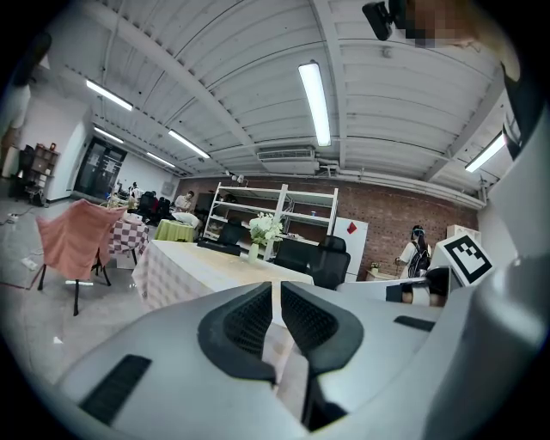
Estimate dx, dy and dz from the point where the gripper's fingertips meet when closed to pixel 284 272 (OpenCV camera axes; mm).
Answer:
(47, 274, 652)

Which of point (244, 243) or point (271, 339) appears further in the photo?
point (244, 243)

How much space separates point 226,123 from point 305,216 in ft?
7.409

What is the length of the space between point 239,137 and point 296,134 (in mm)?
1174

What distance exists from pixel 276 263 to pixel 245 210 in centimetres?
189.7

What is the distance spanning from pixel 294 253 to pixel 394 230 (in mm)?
2120

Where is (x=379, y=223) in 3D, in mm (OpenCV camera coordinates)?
(2113, 86, 2218)

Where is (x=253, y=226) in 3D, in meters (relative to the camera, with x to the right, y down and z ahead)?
(-0.131, 0.041, 0.769)

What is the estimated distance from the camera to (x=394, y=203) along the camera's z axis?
214.9 cm

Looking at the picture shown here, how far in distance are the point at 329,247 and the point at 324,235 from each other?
3.692ft

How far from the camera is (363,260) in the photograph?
2.202m

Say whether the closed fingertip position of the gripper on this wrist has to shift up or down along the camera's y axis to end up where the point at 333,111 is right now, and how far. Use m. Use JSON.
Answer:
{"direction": "up", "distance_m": 1.691}

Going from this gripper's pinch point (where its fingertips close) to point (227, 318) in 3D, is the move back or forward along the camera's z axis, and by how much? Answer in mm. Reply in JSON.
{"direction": "back", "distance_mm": 53}

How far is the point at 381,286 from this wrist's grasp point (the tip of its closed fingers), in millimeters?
103

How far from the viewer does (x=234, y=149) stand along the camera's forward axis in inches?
123.81

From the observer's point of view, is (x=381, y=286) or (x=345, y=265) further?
(x=345, y=265)

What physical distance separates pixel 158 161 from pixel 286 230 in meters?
5.553

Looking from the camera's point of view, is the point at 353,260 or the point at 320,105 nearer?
the point at 320,105

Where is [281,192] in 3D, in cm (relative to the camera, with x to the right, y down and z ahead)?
(12.7, -52.8, 252.5)

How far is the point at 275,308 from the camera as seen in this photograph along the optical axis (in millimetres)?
339

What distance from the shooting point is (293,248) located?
195.6 centimetres

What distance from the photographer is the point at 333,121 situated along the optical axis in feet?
5.609

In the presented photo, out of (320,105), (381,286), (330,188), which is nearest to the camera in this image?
(381,286)

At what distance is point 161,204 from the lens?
3.544m

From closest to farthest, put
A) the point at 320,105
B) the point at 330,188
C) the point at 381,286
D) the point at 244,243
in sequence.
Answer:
the point at 381,286 < the point at 320,105 < the point at 330,188 < the point at 244,243

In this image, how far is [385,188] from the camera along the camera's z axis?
2.272 meters

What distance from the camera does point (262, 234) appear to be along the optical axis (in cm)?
76.6
